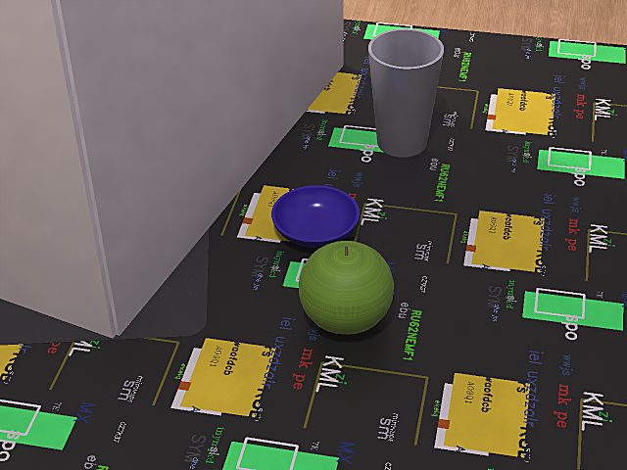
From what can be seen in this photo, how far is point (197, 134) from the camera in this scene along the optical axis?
104.2 cm

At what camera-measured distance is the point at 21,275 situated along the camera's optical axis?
3.322ft

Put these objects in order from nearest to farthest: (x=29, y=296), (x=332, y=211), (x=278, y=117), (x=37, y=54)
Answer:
(x=37, y=54)
(x=29, y=296)
(x=332, y=211)
(x=278, y=117)

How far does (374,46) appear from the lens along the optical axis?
115.9cm

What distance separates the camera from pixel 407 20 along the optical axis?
282.5 centimetres

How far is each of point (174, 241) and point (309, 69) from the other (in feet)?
0.929

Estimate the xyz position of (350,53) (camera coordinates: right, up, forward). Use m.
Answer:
(0.043, 0.210, 1.351)

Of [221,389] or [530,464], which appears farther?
[221,389]

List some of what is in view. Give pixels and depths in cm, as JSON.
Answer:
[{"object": "cup", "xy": [404, 88], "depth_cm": 113.4}]

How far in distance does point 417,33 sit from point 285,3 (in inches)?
5.40

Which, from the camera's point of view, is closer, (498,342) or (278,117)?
(498,342)

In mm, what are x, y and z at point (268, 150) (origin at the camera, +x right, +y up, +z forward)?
(-46, 87, 1201)

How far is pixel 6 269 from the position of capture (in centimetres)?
101.7

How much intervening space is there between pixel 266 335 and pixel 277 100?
285 millimetres

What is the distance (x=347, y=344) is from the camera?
1.001 metres

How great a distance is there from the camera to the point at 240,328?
1017mm

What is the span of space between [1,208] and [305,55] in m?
0.393

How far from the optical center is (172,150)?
3.306 feet
